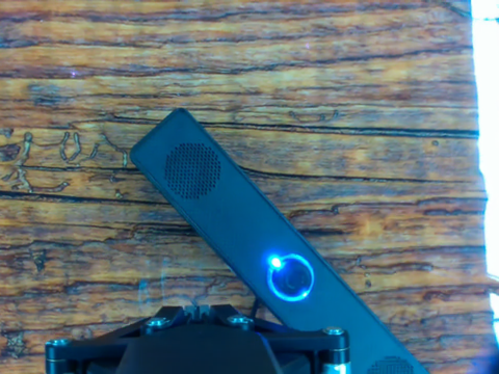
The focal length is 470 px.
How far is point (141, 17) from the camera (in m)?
0.414
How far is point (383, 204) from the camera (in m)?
0.423
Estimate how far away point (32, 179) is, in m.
0.415
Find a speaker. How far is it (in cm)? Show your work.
Location: (181, 159)
Edge pixels: (249, 287), (303, 238)
Size in pixels = sqrt((303 - 249)**2 + (287 - 238)**2) = 73 px
Real size ~ 5.7 cm
Depth = focal length * real size / size in pixels = 470 * 5.7 / 73 = 36.7 cm
